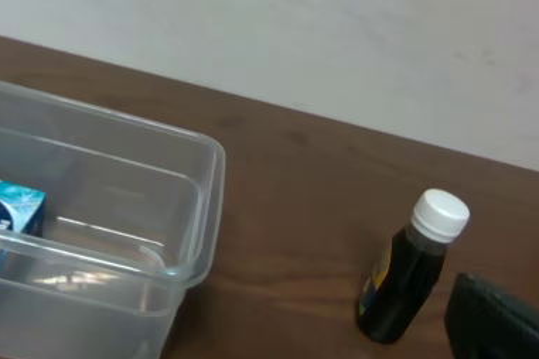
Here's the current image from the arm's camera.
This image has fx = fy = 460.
Q1. With y measured upward from the image's bottom edge, is the y of the dark bottle @ (403, 276) greater than the y of the white cap @ (442, 211)?
A1. no

Q2. Would pulling the white cap @ (442, 211) to the right bring it closer to the centre of the photo?
A2. no

